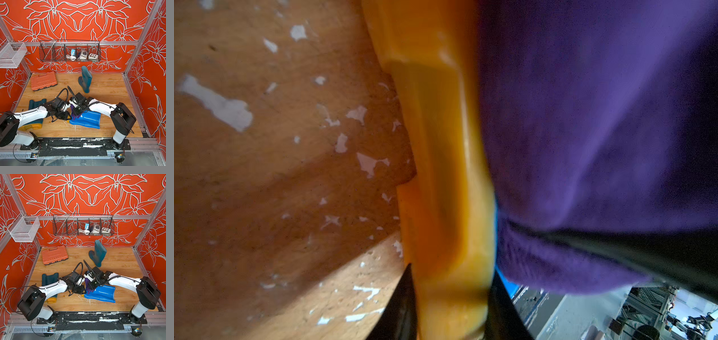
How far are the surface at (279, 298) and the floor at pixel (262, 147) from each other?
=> 66 millimetres.
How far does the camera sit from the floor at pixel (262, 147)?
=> 76 millimetres.
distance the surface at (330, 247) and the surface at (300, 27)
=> 93 millimetres.
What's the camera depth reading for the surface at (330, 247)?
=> 97 millimetres.
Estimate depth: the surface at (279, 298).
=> 88 millimetres.
